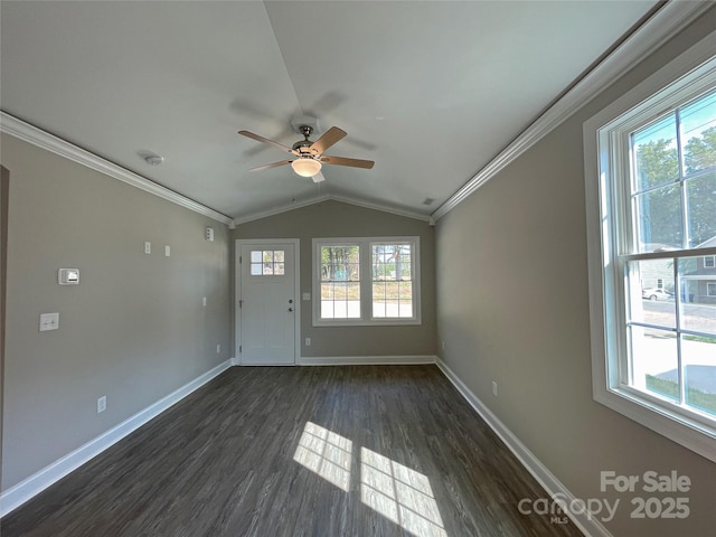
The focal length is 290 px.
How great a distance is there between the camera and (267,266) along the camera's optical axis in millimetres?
4918

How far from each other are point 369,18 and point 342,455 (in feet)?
9.57

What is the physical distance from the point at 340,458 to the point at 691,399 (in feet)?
6.99

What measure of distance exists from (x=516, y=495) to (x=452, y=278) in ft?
8.10

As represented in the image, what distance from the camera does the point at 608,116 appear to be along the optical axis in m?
1.45

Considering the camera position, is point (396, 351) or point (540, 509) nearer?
point (540, 509)

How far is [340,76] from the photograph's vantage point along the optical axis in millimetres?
1876

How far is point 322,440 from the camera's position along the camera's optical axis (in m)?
2.59

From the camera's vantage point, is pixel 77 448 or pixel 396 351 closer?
pixel 77 448

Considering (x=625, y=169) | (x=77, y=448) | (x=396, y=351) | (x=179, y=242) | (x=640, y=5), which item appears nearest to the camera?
(x=640, y=5)

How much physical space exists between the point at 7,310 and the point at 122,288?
913mm

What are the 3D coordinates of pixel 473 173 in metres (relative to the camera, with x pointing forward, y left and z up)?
(2.97, -1.19, 0.97)

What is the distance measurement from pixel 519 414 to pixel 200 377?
3840 mm

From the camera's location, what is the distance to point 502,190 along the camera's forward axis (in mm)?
2512

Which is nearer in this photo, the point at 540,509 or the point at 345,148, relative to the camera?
the point at 540,509

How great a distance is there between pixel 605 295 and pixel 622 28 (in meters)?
1.22

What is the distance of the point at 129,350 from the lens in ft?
9.21

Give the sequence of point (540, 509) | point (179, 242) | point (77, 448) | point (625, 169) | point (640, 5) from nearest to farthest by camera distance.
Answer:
point (640, 5) < point (625, 169) < point (540, 509) < point (77, 448) < point (179, 242)

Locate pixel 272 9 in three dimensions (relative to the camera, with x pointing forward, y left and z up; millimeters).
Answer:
(1470, 436, 1319)

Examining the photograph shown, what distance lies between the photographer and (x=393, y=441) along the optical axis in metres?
2.54

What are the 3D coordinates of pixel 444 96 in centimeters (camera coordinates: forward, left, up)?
(191, -57, 114)

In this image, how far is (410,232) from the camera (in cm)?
492

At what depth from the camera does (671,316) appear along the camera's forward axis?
4.16 ft
